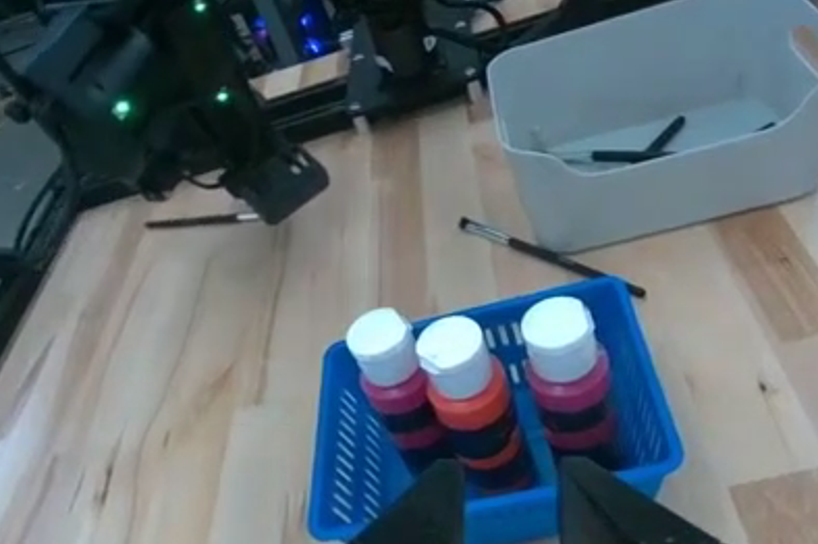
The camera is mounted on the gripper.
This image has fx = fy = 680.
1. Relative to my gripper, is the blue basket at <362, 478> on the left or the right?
Should be left.
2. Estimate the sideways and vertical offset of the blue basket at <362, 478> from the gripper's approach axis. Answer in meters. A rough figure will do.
You'd move 0.06 meters to the left and 0.10 meters down.
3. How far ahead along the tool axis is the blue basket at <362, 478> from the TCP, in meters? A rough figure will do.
Still 0.19 meters.
